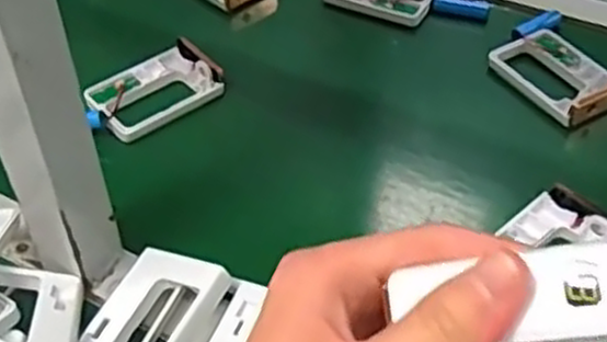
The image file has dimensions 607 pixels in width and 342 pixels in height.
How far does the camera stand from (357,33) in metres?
0.74

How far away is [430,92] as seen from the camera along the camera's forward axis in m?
0.68

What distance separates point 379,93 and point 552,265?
49.8 cm

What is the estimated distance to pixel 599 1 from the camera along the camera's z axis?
0.73 m

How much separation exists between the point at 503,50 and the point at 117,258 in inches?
14.47

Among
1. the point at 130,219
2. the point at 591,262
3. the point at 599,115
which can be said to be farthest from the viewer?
the point at 599,115

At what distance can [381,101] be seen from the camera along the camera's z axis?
692 mm

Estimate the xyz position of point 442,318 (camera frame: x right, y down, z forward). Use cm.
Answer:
(3.5, 3.7, 20.2)

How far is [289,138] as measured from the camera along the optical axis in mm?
627

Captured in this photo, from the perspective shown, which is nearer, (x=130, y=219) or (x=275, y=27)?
(x=130, y=219)

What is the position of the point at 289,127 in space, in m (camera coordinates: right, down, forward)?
(-0.011, -0.034, 0.634)

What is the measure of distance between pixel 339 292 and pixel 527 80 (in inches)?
18.94

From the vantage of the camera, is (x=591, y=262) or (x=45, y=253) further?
(x=45, y=253)

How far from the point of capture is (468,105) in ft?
2.20

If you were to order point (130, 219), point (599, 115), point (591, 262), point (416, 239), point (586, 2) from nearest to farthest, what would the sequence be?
point (591, 262)
point (416, 239)
point (130, 219)
point (599, 115)
point (586, 2)

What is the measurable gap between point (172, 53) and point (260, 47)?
0.09 metres

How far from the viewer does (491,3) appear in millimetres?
743

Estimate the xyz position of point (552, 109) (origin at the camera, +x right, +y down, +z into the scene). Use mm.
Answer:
(198, -49, 638)

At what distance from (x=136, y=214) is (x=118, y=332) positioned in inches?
4.09

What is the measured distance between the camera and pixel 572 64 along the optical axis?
26.54 inches

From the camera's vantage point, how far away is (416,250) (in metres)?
0.24

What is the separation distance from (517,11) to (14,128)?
485 millimetres

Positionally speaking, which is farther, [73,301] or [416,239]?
[73,301]
